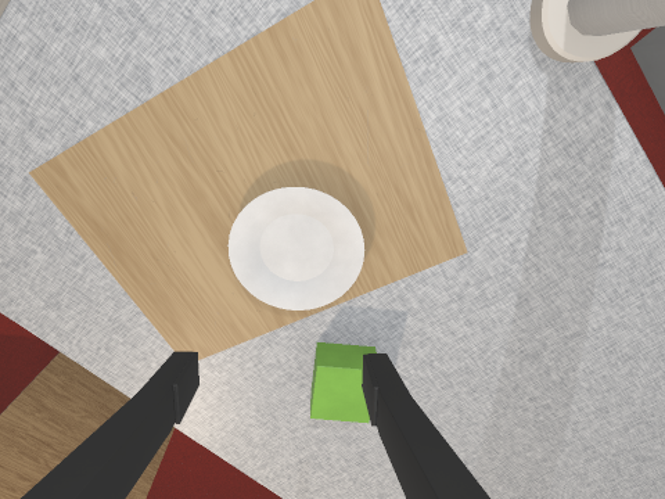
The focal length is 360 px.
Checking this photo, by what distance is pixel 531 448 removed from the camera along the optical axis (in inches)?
21.57

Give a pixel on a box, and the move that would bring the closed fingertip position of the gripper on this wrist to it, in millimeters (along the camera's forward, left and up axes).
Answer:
[338, 383], offset (281, -27, -109)

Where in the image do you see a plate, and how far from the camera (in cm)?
[295, 248], 39.2 cm

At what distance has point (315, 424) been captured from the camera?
1.688 feet

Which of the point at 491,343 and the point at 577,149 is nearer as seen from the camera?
the point at 577,149

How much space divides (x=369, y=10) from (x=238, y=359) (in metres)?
0.41

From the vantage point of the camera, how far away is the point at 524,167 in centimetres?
37.1

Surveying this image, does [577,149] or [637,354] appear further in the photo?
[637,354]

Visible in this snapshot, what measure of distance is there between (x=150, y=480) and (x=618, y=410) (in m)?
1.68

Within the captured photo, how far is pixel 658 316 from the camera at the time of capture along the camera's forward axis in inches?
17.91

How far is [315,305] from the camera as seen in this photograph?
0.41 metres

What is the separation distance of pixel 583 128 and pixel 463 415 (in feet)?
1.25

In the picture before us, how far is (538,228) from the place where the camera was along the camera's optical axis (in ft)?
1.31

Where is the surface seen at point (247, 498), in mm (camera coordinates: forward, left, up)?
(2084, 505, -1463)

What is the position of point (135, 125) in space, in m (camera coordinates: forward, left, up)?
(0.334, 0.191, 0.120)

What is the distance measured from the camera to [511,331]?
1.499 feet

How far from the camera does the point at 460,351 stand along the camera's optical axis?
0.47 m

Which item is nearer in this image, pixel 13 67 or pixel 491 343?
pixel 13 67

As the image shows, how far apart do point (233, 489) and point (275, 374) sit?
6.757ft
